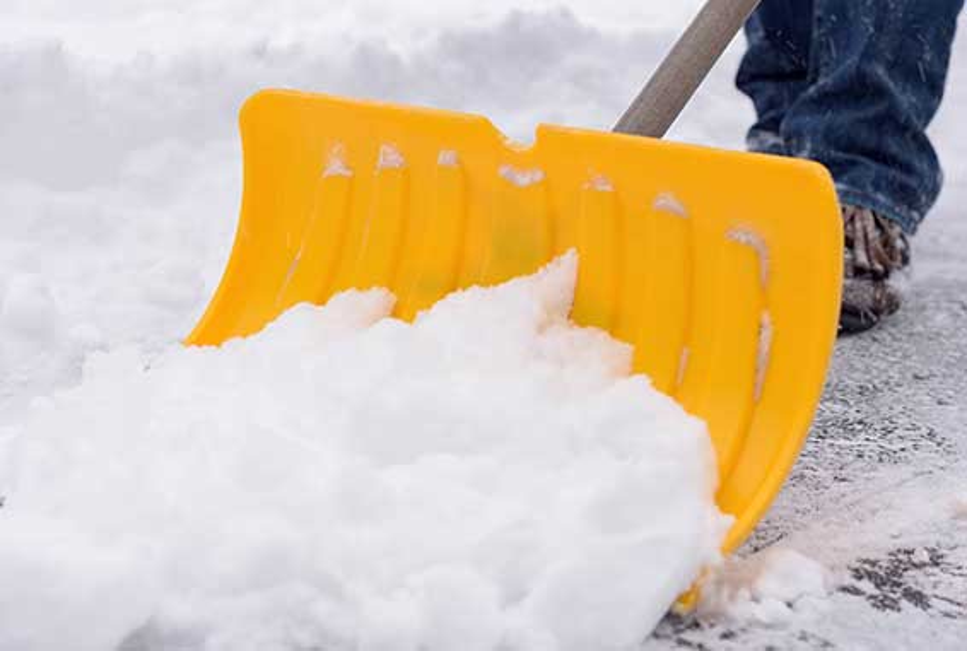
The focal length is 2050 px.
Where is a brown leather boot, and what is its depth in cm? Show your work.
Location: (870, 269)
Endpoints: (863, 330), (875, 214)
Size in pixels = √((875 − 863)² + (330 − 214)²) = 117 px
True size ≈ 13.5 cm
Depth = focal length × true size / size in pixels = 2050 × 13.5 / 117 = 236.5 cm
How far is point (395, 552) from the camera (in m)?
1.666
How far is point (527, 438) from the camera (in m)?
1.764
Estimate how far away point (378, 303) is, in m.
2.020
